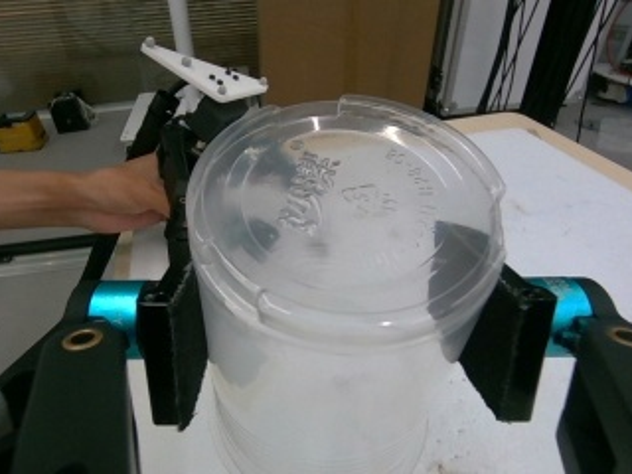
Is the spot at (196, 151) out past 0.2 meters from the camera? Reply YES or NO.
YES

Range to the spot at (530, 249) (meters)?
0.389 meters

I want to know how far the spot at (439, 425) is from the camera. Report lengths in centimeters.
25.6 centimeters

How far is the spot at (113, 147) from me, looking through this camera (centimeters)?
191.2 centimeters

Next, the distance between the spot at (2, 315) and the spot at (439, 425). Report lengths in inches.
50.8 inches

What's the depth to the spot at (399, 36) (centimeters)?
186.4 centimeters

